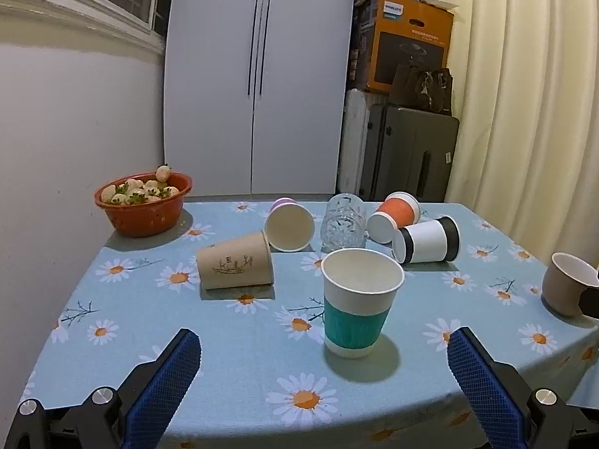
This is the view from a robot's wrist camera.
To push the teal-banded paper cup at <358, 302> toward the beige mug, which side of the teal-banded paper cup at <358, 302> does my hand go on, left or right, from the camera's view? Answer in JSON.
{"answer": "left"}
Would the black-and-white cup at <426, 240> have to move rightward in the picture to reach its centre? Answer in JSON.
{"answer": "no"}
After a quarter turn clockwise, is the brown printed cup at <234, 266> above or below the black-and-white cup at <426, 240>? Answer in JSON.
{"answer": "above"}
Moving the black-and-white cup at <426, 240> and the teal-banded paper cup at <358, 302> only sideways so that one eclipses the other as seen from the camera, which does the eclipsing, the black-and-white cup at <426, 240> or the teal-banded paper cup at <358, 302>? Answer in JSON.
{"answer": "the teal-banded paper cup"}
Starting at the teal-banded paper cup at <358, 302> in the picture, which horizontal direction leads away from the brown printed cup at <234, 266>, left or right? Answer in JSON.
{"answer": "right"}
